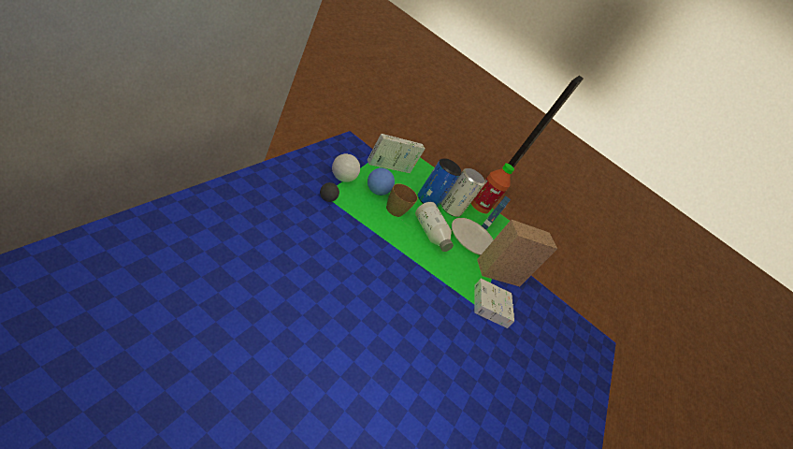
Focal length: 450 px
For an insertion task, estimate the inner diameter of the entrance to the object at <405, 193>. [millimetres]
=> 63
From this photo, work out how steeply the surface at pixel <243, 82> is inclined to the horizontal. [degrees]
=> 90
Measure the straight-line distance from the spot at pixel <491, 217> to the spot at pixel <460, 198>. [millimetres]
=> 106
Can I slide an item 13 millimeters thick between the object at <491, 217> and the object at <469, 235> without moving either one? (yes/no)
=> no
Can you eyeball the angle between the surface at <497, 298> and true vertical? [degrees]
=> 90
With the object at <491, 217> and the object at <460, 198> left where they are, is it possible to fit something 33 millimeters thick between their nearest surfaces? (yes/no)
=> yes
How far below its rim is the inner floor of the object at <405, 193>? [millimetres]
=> 56
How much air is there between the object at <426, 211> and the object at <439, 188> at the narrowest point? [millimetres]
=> 45
